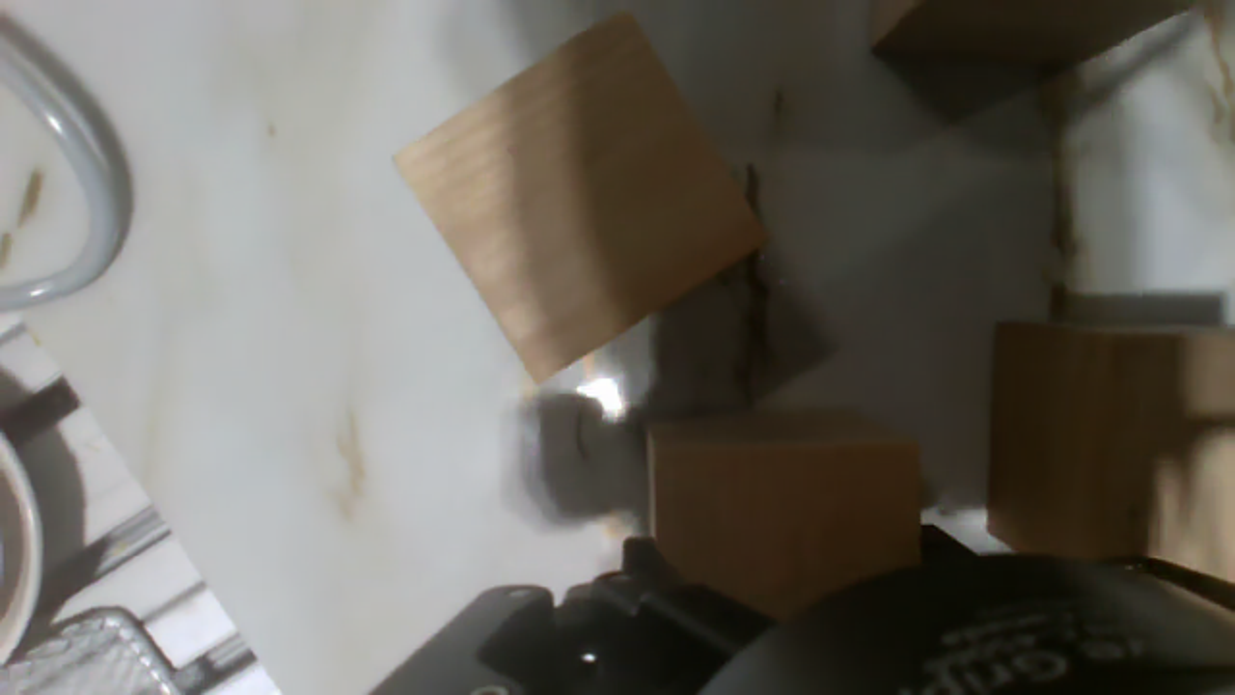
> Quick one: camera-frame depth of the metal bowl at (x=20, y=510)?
about 0.240 m
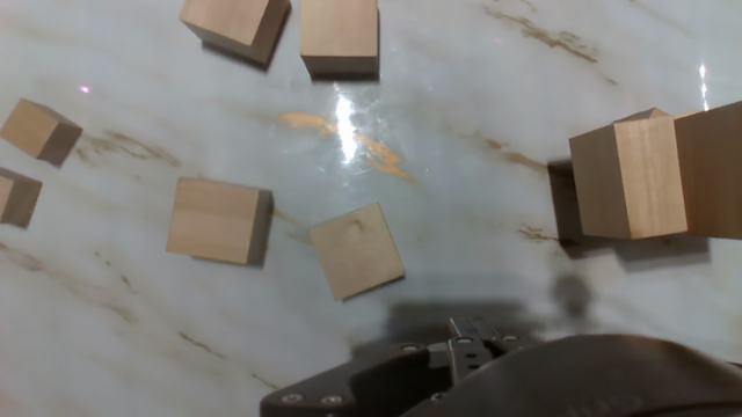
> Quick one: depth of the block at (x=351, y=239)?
about 0.331 m
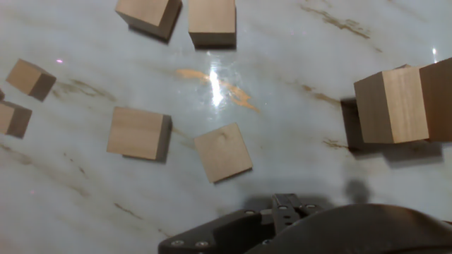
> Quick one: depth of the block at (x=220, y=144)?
about 0.327 m
